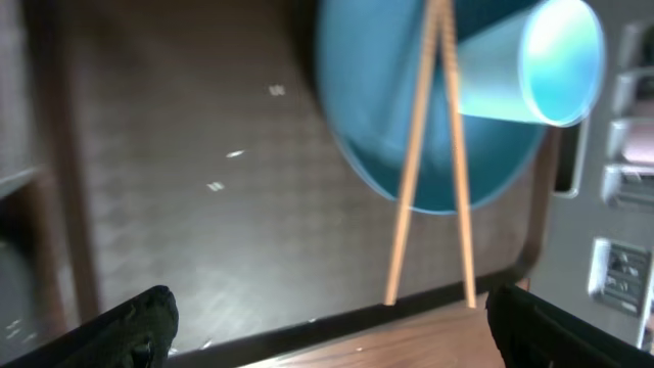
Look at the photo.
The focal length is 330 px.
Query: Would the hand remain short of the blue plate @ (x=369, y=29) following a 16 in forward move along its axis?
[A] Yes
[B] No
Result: B
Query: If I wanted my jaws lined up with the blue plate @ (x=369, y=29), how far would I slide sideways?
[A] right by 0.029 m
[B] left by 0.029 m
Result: A
